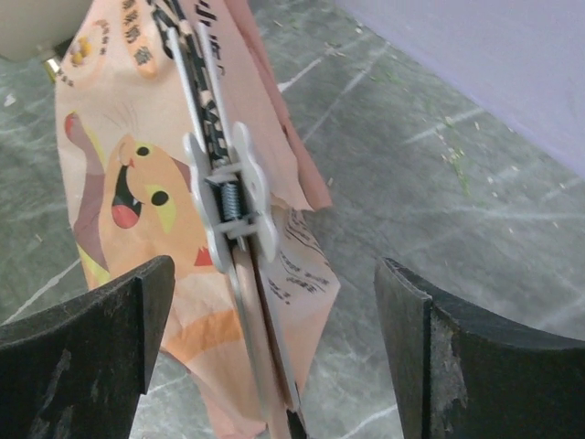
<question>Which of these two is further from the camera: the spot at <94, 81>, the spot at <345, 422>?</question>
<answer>the spot at <345, 422></answer>
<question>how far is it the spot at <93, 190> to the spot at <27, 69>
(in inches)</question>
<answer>around 9.7 in</answer>
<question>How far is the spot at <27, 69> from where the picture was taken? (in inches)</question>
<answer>around 14.5 in</answer>
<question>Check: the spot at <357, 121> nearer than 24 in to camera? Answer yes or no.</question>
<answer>yes</answer>
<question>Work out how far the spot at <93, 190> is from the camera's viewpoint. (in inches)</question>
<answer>around 8.4 in</answer>
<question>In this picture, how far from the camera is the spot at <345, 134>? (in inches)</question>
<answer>around 11.9 in</answer>
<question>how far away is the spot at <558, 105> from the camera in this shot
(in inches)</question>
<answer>around 9.9 in</answer>
